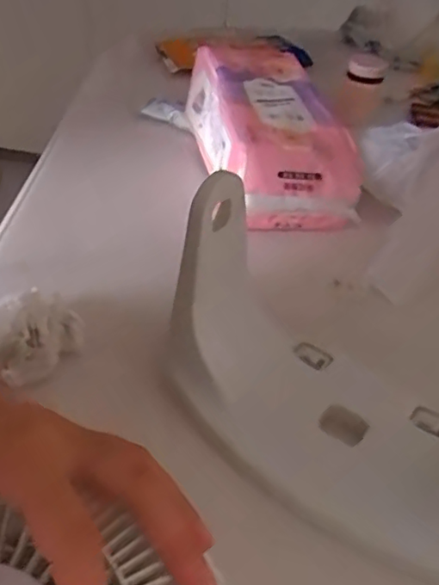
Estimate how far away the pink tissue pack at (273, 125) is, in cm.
67.5
